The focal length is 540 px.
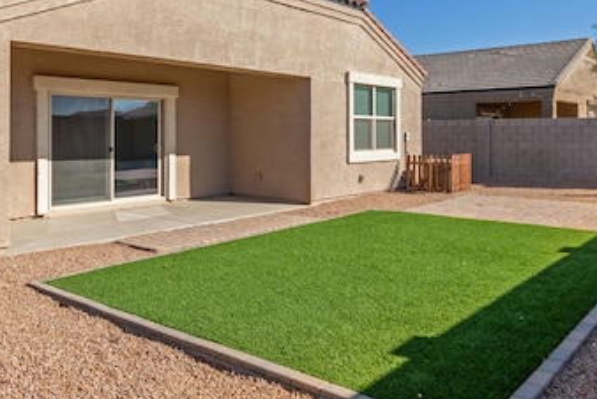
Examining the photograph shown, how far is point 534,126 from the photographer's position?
18493 mm

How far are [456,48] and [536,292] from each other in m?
29.6

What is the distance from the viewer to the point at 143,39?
352 inches

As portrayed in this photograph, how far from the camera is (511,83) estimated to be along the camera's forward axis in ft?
83.7

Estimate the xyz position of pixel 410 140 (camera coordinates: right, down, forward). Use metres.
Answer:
(3.39, -1.84, 16.44)

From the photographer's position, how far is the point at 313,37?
41.0 feet

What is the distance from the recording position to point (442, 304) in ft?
19.0

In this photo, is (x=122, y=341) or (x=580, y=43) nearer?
(x=122, y=341)

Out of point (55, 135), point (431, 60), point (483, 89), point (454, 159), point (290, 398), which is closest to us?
point (290, 398)

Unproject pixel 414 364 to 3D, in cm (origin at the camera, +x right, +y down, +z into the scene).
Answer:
(88, 125, 431)

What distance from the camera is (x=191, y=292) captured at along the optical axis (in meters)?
6.18

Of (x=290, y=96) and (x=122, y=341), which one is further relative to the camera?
(x=290, y=96)

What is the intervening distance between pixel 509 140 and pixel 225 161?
1052cm

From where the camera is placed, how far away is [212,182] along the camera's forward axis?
551 inches

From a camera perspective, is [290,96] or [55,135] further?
[290,96]

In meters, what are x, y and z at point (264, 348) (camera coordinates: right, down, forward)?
(-0.30, 1.23, 4.63)

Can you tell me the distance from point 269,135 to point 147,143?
3000 mm

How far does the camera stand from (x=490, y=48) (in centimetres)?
3088

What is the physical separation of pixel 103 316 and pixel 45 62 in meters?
6.93

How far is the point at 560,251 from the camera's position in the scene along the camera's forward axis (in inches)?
325

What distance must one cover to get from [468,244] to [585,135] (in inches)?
449

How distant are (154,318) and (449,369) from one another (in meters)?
2.78

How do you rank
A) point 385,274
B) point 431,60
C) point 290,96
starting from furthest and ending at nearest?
point 431,60 > point 290,96 > point 385,274
